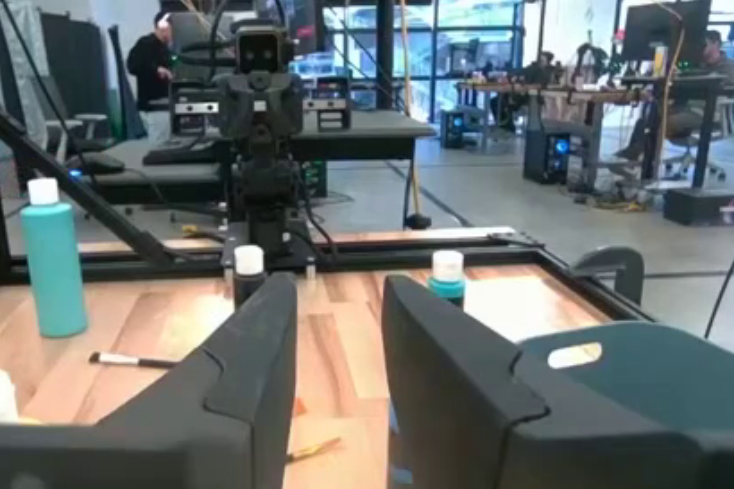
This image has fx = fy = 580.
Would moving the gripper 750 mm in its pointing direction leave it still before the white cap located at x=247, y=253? no
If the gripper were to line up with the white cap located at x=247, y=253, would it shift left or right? left
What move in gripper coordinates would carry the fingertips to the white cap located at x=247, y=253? left: 54 mm, down: 151 mm and forward: 409 mm
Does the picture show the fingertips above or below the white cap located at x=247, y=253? below
